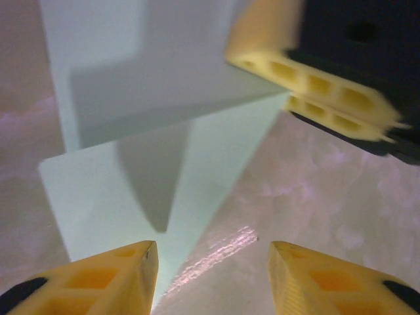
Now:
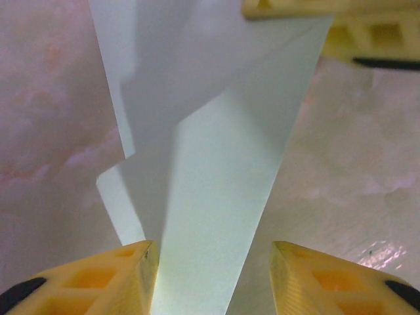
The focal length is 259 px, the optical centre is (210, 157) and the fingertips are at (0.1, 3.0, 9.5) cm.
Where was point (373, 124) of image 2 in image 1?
[275, 144]
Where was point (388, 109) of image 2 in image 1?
[286, 136]
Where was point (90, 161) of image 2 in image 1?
[8, 129]
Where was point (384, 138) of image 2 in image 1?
[280, 156]
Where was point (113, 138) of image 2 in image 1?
[42, 110]
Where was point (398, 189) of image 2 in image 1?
[282, 194]
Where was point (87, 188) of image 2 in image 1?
[2, 160]
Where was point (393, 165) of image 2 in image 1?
[282, 176]
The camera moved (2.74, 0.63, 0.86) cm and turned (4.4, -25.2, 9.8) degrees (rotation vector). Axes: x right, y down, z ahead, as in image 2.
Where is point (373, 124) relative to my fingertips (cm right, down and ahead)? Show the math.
Same point in image 1: (275, 144)
Lens distortion: small
Corrected for the turn = (275, 144) rotated by (-4.4, 25.2, -9.8) degrees = (418, 138)
Disparity in x = 418 − 373 = 45 px
Pixels from centre = 418 − 210 = 208 px
Depth = (focal length × move right − pixels from centre × move ahead) ÷ disparity = (259 × 2.74 − 208 × 0.86) ÷ 45 = (709.66 − 178.88) ÷ 45 = 530.78 ÷ 45 = 11.8 cm
Right of the camera = (x − centre x) × depth ÷ focal length = (373 − 210) × 11.8 ÷ 259 = 7.4 cm
Down from the camera = (y − centre y) × depth ÷ focal length = (124 − 157) × 11.8 ÷ 259 = -1.5 cm
Offset = (right, down, depth) − fingertips = (7.4, -1.5, 11.8) − (0.1, 3.0, 9.5) = (7.3, -4.5, 2.3) cm
Between the fingers? no
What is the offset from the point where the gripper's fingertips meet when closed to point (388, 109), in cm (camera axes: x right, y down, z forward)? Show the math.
Same point in image 1: (286, 136)
Lens distortion: small
Corrected for the turn = (286, 136) rotated by (-4.4, 25.2, -9.8) degrees = (433, 126)
Disparity in x = 433 − 388 = 45 px
Pixels from centre = 433 − 210 = 223 px
Depth = (focal length × move right − pixels from centre × move ahead) ÷ disparity = (259 × 2.74 − 223 × 0.86) ÷ 45 = (709.66 − 191.78) ÷ 45 = 517.88 ÷ 45 = 11.5 cm
Right of the camera ≈ 8.1 cm
Down from the camera ≈ -2.1 cm
Offset = (right, down, depth) − fingertips = (8.1, -2.1, 11.5) − (0.1, 3.0, 9.5) = (8.0, -5.1, 2.0) cm
Between the fingers? no
